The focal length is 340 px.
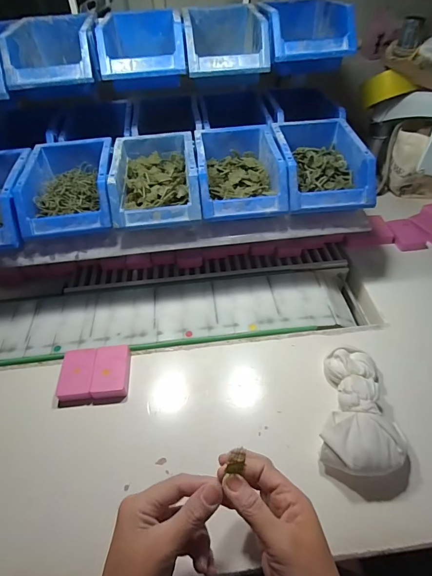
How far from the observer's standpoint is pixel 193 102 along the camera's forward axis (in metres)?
0.640

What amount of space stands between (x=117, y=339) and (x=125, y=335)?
0.039 ft

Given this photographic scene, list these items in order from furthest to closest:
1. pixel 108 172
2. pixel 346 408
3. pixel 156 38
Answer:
pixel 156 38 → pixel 108 172 → pixel 346 408

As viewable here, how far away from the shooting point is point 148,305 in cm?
53.6

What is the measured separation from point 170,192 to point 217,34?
0.326 metres

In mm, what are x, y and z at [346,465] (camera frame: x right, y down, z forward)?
(136, 185, 349)

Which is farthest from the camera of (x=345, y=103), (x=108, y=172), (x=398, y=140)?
(x=345, y=103)

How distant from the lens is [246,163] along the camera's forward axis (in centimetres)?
54.2

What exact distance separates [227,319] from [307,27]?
559 mm

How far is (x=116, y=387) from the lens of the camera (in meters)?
0.436

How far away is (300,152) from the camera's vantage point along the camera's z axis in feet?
1.815

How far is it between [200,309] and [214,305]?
0.073 feet

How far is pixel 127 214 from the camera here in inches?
18.28

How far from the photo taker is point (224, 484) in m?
0.267

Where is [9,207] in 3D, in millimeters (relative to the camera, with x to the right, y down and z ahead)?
(-273, -106, 443)

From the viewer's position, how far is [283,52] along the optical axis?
487 mm

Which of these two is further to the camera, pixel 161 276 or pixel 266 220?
pixel 161 276

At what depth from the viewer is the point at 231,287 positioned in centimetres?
55.7

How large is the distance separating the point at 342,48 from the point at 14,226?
525 mm

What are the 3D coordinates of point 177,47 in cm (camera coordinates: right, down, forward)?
(-5.5, -34.5, 48.1)

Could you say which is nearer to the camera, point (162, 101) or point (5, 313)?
point (5, 313)

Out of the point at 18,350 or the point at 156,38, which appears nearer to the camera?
the point at 18,350

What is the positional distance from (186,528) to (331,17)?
711 mm
